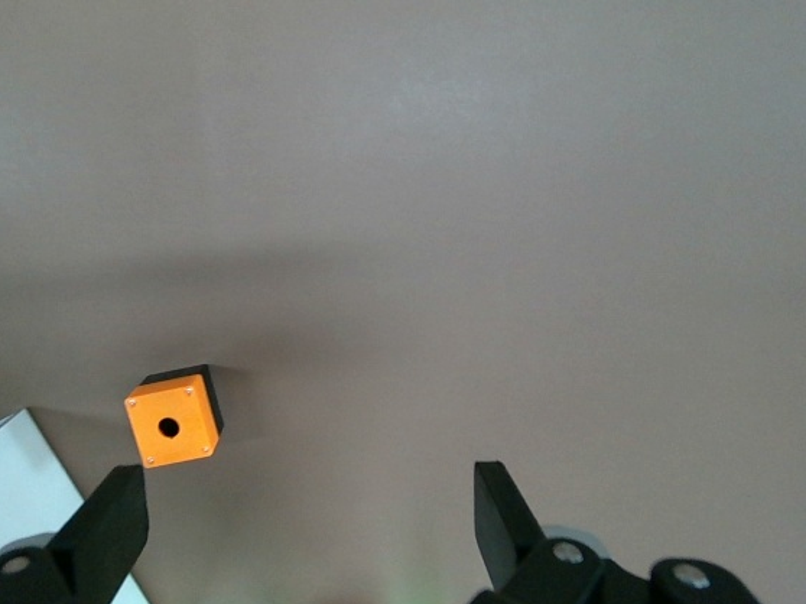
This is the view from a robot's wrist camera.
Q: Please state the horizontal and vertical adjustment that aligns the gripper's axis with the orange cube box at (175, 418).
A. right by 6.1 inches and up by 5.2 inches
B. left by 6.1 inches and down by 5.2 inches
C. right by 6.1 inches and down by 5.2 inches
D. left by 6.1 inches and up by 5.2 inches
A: B
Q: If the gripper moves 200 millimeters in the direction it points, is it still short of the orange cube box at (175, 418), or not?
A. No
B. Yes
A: B
